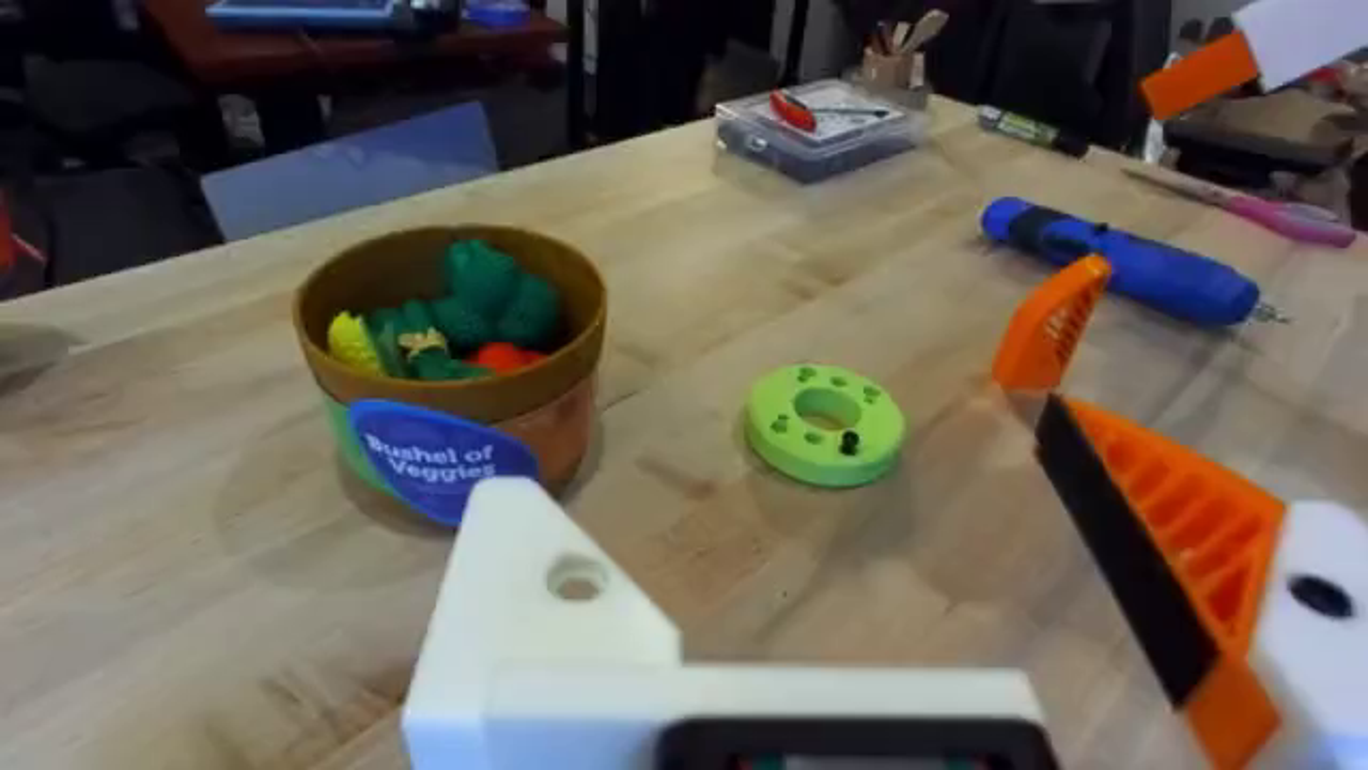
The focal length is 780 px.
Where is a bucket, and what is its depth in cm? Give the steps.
Pixel: (535, 403)
Edges: (307, 362), (600, 358)
Apparent size = √((600 - 307)² + (362 - 358)²) = 293 px
Actual size ≈ 12.0 cm
Distance from the camera = focal length × actual size / apparent size = 780 × 12.0 / 293 = 31.9 cm
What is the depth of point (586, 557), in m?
0.113
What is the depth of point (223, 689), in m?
0.300
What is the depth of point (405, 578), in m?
0.348
